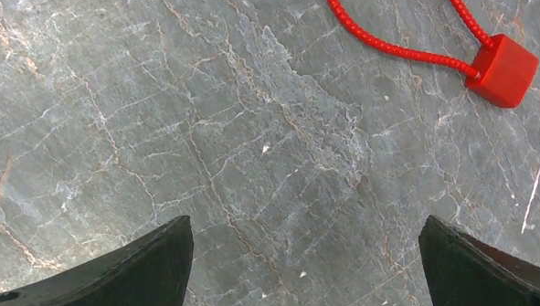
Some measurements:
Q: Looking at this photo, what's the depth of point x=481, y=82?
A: 217 mm
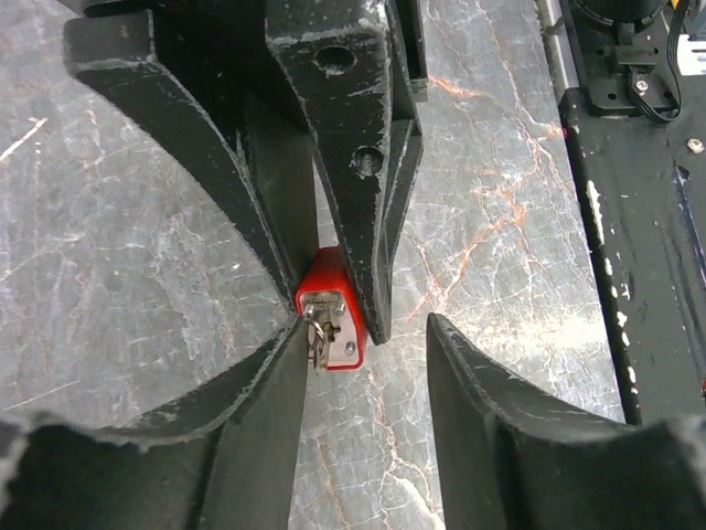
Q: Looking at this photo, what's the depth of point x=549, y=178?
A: 315 mm
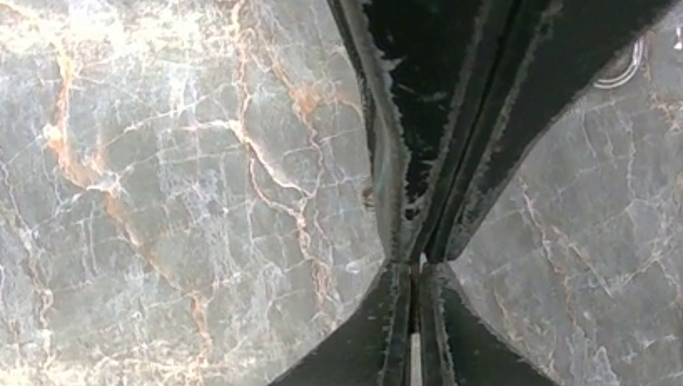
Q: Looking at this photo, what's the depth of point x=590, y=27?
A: 66 mm
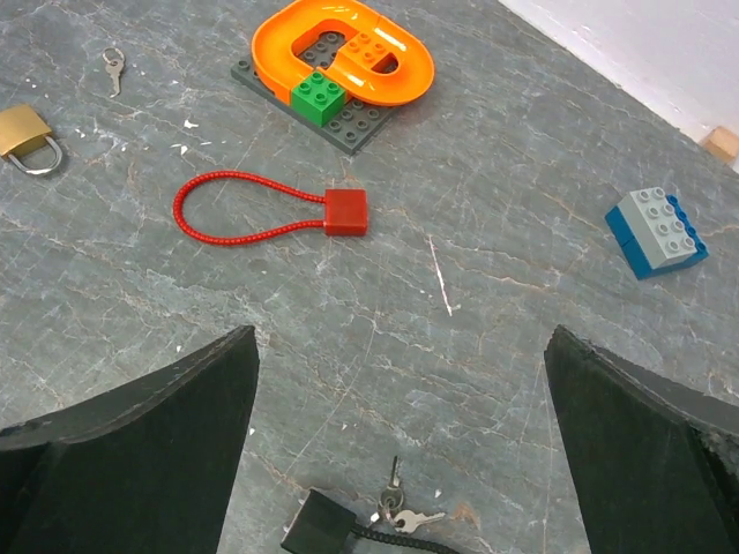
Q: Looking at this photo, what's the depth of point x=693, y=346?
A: 382 mm
